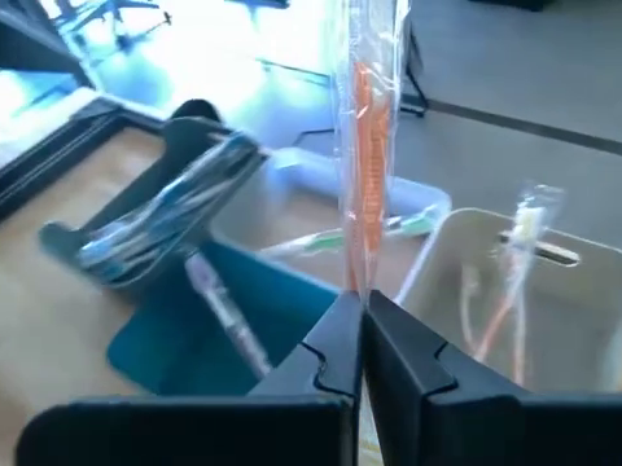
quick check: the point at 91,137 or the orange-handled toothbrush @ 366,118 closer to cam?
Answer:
orange-handled toothbrush @ 366,118
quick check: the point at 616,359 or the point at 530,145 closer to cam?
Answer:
point at 616,359
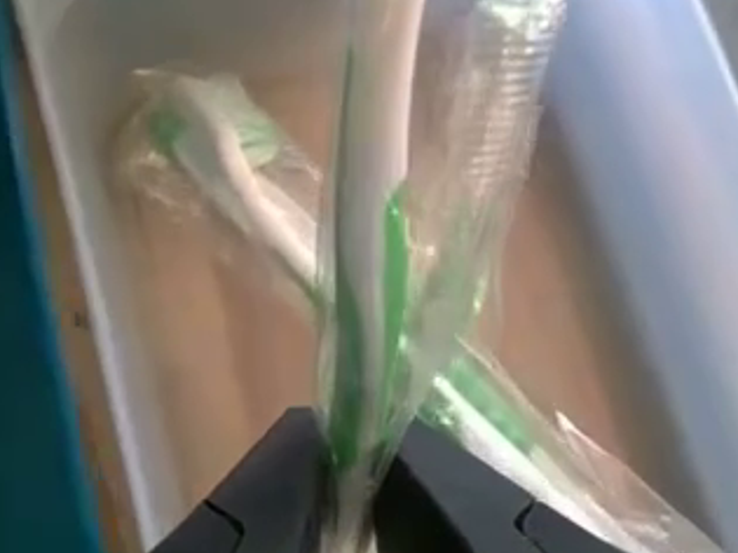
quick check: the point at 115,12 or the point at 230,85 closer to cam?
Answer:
point at 115,12
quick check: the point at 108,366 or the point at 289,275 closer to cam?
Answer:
point at 108,366
